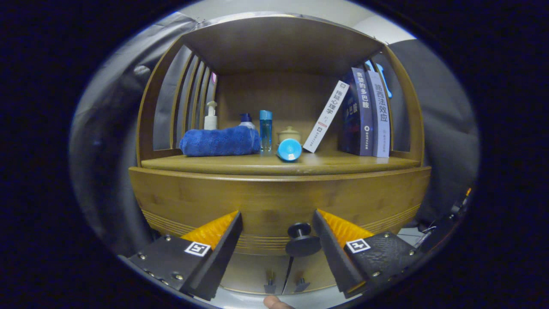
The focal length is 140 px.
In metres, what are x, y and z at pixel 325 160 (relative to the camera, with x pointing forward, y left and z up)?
(0.202, -0.071, 0.000)

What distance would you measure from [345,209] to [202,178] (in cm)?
18.0

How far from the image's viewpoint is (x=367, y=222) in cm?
16.3

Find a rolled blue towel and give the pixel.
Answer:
[220,141]

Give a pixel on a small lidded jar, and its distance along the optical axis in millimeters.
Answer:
(288, 134), 393 millimeters

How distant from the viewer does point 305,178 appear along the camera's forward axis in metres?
0.149

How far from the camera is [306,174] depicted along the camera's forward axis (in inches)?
6.11

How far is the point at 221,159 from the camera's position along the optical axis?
214 mm

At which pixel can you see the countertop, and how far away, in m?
(240, 164), 0.161 m

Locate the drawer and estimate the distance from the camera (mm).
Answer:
(279, 202), 149 mm

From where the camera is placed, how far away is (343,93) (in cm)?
30.4

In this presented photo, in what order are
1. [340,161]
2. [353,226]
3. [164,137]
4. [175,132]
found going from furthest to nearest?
1. [164,137]
2. [175,132]
3. [340,161]
4. [353,226]

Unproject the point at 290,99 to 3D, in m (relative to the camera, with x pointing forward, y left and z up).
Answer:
(0.478, -0.048, 0.258)

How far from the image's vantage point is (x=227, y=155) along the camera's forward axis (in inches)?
10.45

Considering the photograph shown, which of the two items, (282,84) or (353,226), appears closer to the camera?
(353,226)

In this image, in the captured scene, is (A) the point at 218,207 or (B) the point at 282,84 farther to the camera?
(B) the point at 282,84

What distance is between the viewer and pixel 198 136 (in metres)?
0.236

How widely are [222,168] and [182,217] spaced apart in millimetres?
112

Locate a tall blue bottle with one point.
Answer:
(266,131)

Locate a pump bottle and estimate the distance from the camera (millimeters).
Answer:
(210,116), 388 millimeters

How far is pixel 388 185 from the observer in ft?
0.503

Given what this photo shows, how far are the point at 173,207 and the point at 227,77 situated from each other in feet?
1.815

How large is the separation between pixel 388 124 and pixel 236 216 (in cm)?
34.7
